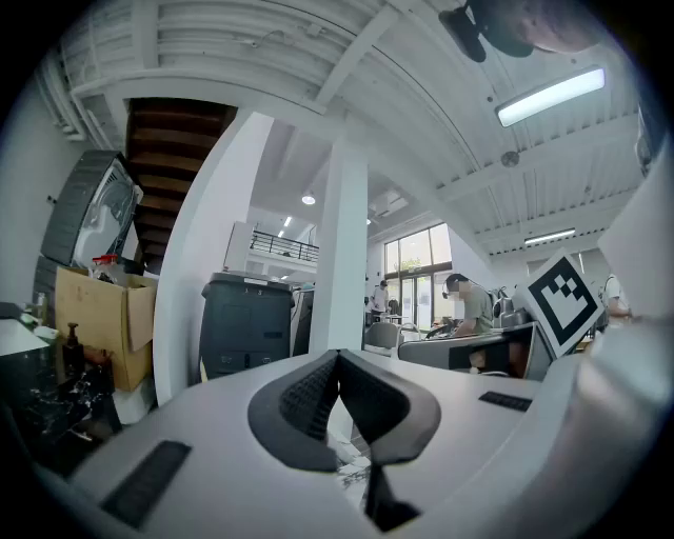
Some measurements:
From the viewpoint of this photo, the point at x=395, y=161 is 4.8 feet away.
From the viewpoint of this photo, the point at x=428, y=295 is 17.8 feet away.
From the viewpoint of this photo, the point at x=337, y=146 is 3.7 feet away.
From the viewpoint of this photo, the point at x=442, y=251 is 17.3 feet away.
